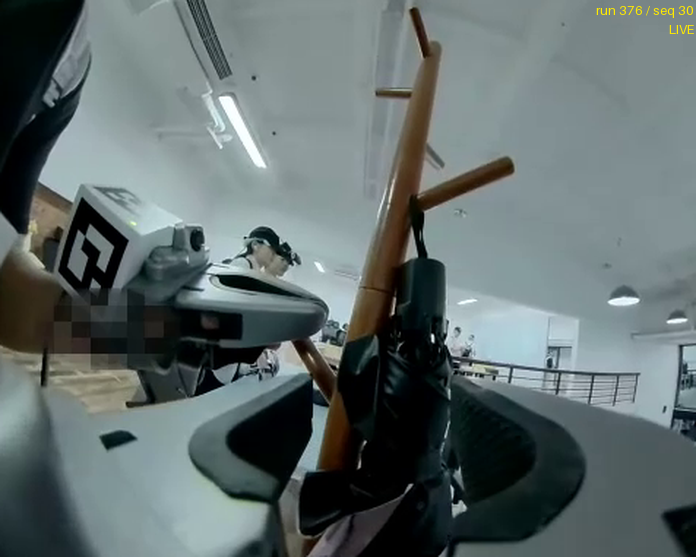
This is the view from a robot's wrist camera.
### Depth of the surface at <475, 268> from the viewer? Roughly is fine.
4.0 m

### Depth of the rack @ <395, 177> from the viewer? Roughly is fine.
0.2 m

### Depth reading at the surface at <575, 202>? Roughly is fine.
2.2 m

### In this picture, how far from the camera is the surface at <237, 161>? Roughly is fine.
3.7 m

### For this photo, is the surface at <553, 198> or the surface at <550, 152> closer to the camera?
the surface at <550, 152>

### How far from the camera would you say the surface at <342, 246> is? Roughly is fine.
5.5 m

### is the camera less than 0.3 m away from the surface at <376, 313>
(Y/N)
Y

